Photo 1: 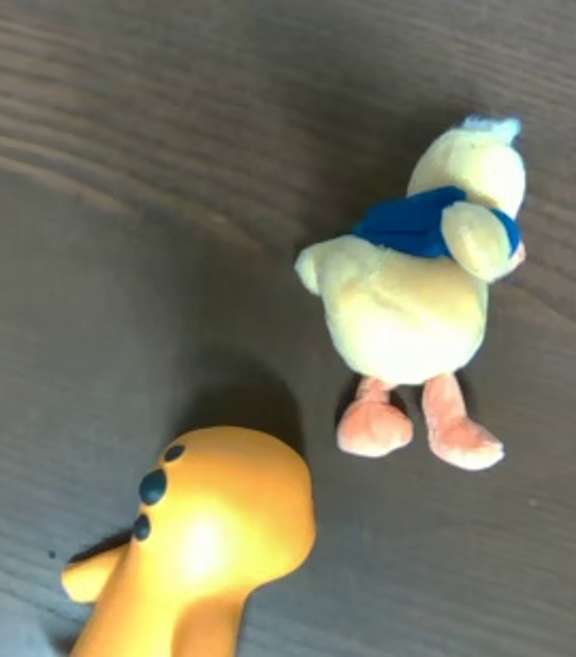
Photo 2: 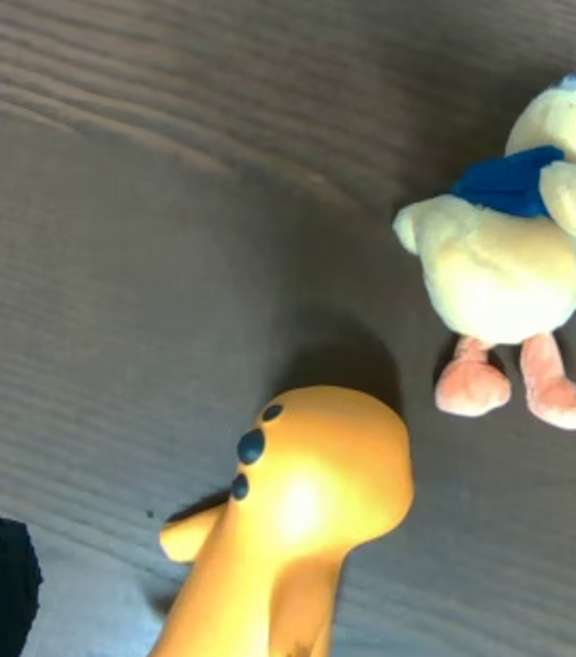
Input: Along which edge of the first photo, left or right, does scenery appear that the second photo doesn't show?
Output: right
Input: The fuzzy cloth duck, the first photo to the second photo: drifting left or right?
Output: right
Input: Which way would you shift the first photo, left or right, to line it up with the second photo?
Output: right
